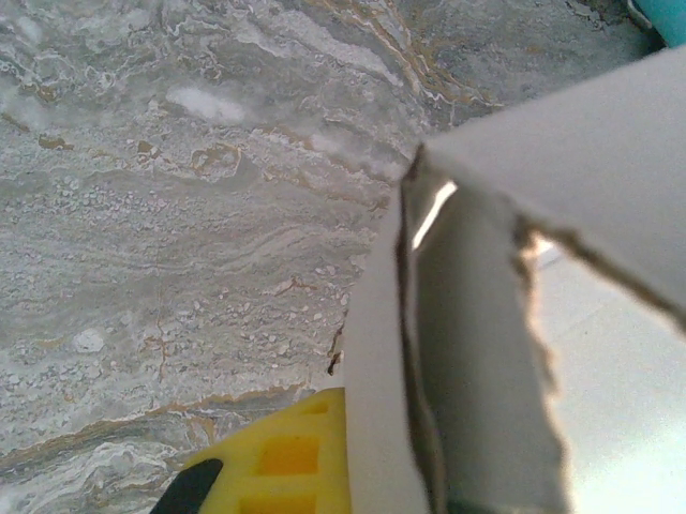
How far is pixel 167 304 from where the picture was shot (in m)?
0.185

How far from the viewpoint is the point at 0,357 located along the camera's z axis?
0.164 m

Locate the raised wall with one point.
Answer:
[472, 353]

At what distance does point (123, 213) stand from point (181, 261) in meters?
0.031

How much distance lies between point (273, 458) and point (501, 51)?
25.9 cm

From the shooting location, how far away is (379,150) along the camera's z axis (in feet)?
0.725

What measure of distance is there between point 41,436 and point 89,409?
19 mm

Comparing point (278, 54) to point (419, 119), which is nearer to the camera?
point (278, 54)

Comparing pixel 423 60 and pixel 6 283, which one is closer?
pixel 6 283

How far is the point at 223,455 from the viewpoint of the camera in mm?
64

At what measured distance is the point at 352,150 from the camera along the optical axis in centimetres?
21.6

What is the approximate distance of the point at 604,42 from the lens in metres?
0.278

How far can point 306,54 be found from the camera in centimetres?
20.6

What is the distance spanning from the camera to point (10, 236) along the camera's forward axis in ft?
0.540

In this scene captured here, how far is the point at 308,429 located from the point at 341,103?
6.99 inches

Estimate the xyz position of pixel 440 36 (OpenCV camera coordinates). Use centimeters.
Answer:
(5.1, -12.3, 23.3)

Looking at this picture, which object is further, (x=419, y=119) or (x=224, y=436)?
(x=419, y=119)

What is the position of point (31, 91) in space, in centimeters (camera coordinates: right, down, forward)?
(-12.7, -6.7, 16.7)
